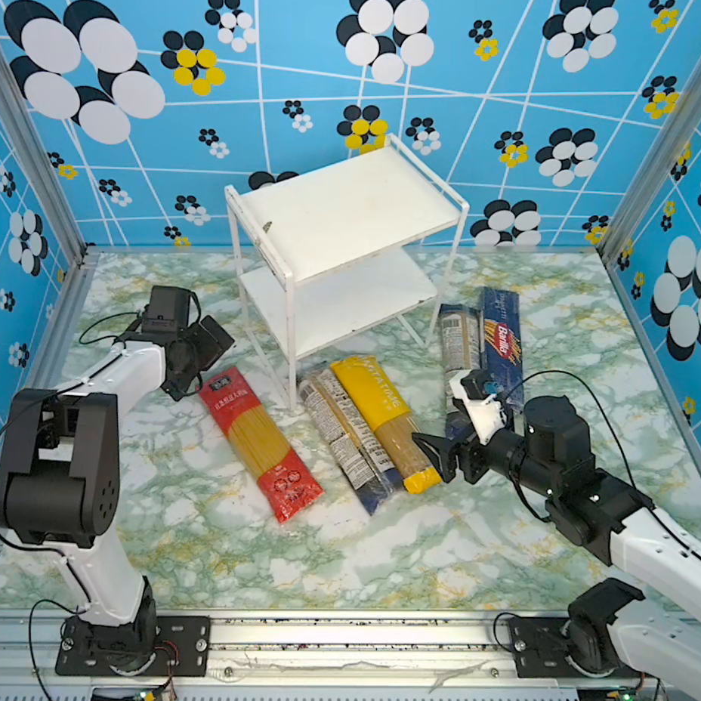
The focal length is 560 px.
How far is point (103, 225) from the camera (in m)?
1.222
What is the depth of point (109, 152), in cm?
108.2
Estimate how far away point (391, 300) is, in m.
0.924
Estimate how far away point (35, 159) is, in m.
1.050
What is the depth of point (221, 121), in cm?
103.4
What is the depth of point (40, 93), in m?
0.981
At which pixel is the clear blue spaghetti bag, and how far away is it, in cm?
(331, 410), 94.2 cm
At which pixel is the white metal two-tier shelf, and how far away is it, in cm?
(329, 251), 76.6 cm
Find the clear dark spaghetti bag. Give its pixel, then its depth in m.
(461, 326), 1.055 m
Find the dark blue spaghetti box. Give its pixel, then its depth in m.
(495, 304), 1.083 m
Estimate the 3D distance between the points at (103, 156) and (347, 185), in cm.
52.5
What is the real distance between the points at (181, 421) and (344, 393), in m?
0.289
